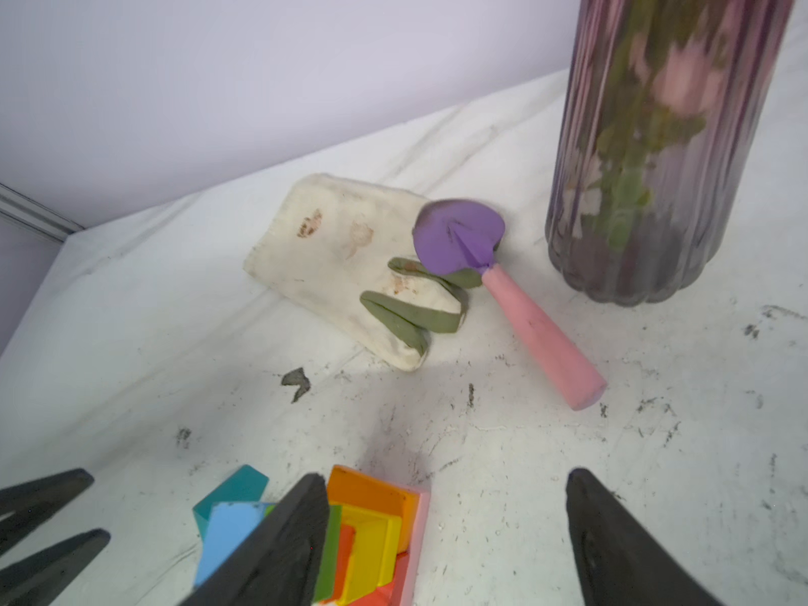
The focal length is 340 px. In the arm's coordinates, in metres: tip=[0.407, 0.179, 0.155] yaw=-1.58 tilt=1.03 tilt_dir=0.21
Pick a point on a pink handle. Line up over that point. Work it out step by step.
Pink handle: at (574, 375)
Spot straight below the gripper: (517, 495)
Offset right in the picture ≈ 0.044 m
Offset up in the picture ≈ 0.056 m
Picture right, in the arm's axes = (cos(yaw), sin(yaw)) = (cos(-1.58), sin(-1.58)) = (-0.009, -1.000)
Picture up, in the arm's axes = (-sin(yaw), cos(yaw)) = (1.000, -0.009)
Move = offset right * picture right + offset up * picture up = 0.044 * (-0.009, -1.000) + 0.056 * (1.000, -0.009) = (0.056, -0.045) m
New position = tip + move = (0.407, 0.179) + (0.056, -0.045) = (0.463, 0.134) m
Distance to move = sqrt(0.056^2 + (-0.045)^2) = 0.072 m
Lined up before the move (within 0.02 m)? 0.072 >= 0.02, so no
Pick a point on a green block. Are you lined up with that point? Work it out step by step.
Green block: at (244, 487)
Spot straight below the gripper: (517, 495)
Offset right in the picture ≈ -0.201 m
Offset up in the picture ≈ 0.007 m
Picture right, in the arm's axes = (cos(yaw), sin(yaw)) = (cos(-1.58), sin(-1.58)) = (-0.009, -1.000)
Picture up, in the arm's axes = (-sin(yaw), cos(yaw)) = (1.000, -0.009)
Move = offset right * picture right + offset up * picture up = -0.201 * (-0.009, -1.000) + 0.007 * (1.000, -0.009) = (0.009, 0.201) m
New position = tip + move = (0.407, 0.179) + (0.009, 0.201) = (0.416, 0.380) m
Distance to move = sqrt(0.009^2 + 0.201^2) = 0.201 m
Lined up (within 0.02 m)? 0.201 >= 0.02, so no
